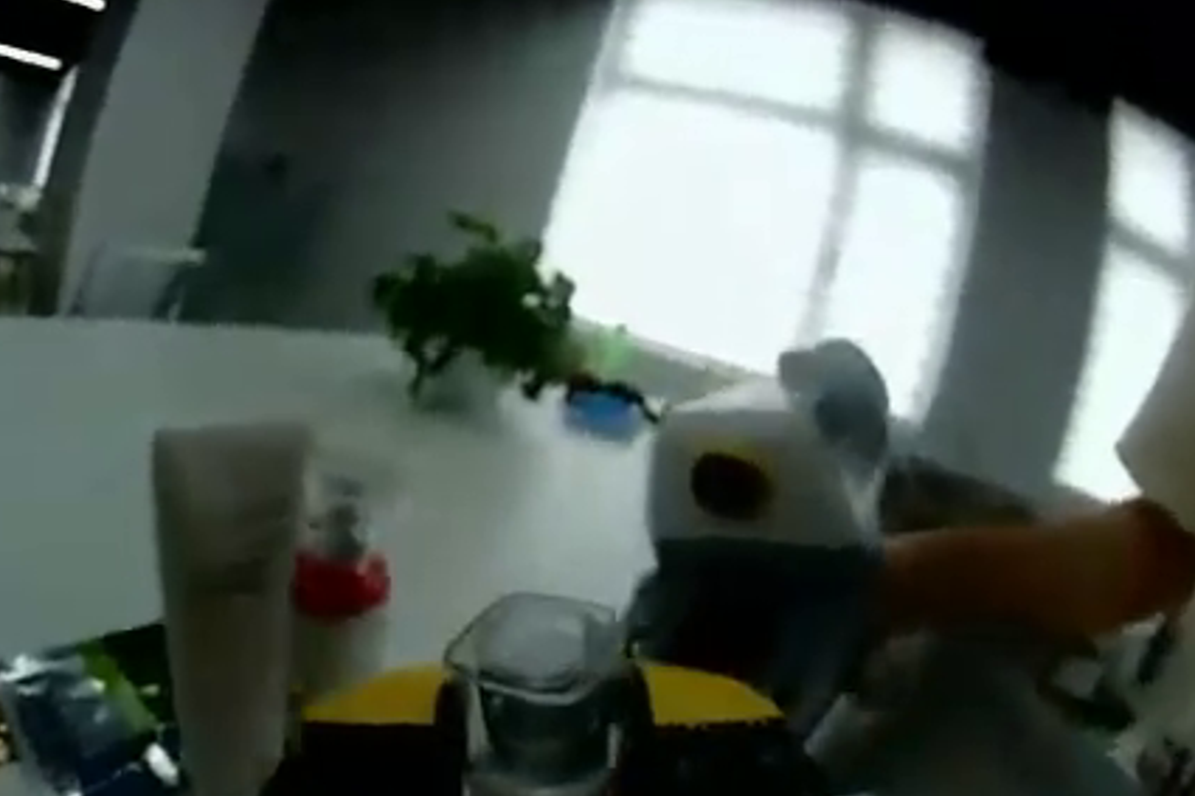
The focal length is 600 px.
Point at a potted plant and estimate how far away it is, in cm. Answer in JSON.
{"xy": [479, 319], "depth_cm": 99.6}
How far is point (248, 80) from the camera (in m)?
3.188
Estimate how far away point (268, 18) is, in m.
3.176
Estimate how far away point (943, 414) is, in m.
1.986
